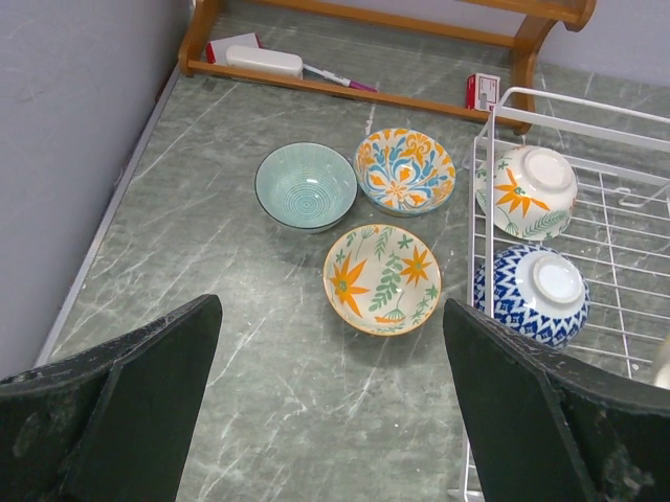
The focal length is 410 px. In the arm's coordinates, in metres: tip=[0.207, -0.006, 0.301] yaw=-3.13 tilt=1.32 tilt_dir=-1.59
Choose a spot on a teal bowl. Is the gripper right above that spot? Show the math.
Teal bowl: pixel (306, 182)
Where the gripper would land: (302, 396)
Offset right in the image ≈ -0.008 m
Offset up in the image ≈ 0.236 m
Image right, in the arm's axes = (cos(yaw), sin(yaw)) = (cos(-3.13), sin(-3.13)) = (-1.000, -0.012)
Image up, in the arm's axes = (-sin(yaw), cos(yaw)) = (0.012, -1.000)
Move = offset right × image right + offset up × image up = -0.008 × (-1.000, -0.012) + 0.236 × (0.012, -1.000) = (0.011, -0.236) m
New position = tip + move = (0.207, -0.006) + (0.011, -0.236) = (0.218, -0.242) m
Distance to move = √(0.011² + (-0.236)²) = 0.236 m
Lined up (within 0.02 m)? 0.236 ≥ 0.02, so no
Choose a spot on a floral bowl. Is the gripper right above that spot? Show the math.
Floral bowl: pixel (382, 284)
Where the gripper would land: (302, 396)
Offset right in the image ≈ 0.083 m
Offset up in the image ≈ 0.120 m
Image right, in the arm's axes = (cos(yaw), sin(yaw)) = (cos(-3.13), sin(-3.13)) = (-1.000, -0.012)
Image up, in the arm's axes = (-sin(yaw), cos(yaw)) = (0.012, -1.000)
Move = offset right × image right + offset up × image up = 0.083 × (-1.000, -0.012) + 0.120 × (0.012, -1.000) = (-0.082, -0.121) m
New position = tip + move = (0.207, -0.006) + (-0.082, -0.121) = (0.125, -0.127) m
Distance to move = √((-0.082)² + (-0.121)²) = 0.146 m
Lined up (within 0.02 m)? 0.146 ≥ 0.02, so no
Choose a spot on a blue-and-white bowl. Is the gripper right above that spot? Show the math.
Blue-and-white bowl: pixel (540, 290)
Where the gripper would land: (302, 396)
Offset right in the image ≈ 0.210 m
Offset up in the image ≈ 0.087 m
Image right, in the arm's axes = (cos(yaw), sin(yaw)) = (cos(-3.13), sin(-3.13)) = (-1.000, -0.012)
Image up, in the arm's axes = (-sin(yaw), cos(yaw)) = (0.012, -1.000)
Move = offset right × image right + offset up × image up = 0.210 × (-1.000, -0.012) + 0.087 × (0.012, -1.000) = (-0.209, -0.090) m
New position = tip + move = (0.207, -0.006) + (-0.209, -0.090) = (-0.002, -0.096) m
Distance to move = √((-0.209)² + (-0.090)²) = 0.228 m
Lined up (within 0.02 m)? 0.228 ≥ 0.02, so no
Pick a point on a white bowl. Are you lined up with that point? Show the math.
White bowl: pixel (534, 177)
Where the gripper would land: (302, 396)
Offset right in the image ≈ 0.233 m
Offset up in the image ≈ 0.215 m
Image right, in the arm's axes = (cos(yaw), sin(yaw)) = (cos(-3.13), sin(-3.13)) = (-1.000, -0.012)
Image up, in the arm's axes = (-sin(yaw), cos(yaw)) = (0.012, -1.000)
Move = offset right × image right + offset up × image up = 0.233 × (-1.000, -0.012) + 0.215 × (0.012, -1.000) = (-0.230, -0.218) m
New position = tip + move = (0.207, -0.006) + (-0.230, -0.218) = (-0.023, -0.224) m
Distance to move = √((-0.230)² + (-0.218)²) = 0.317 m
Lined up (within 0.02 m)? 0.317 ≥ 0.02, so no
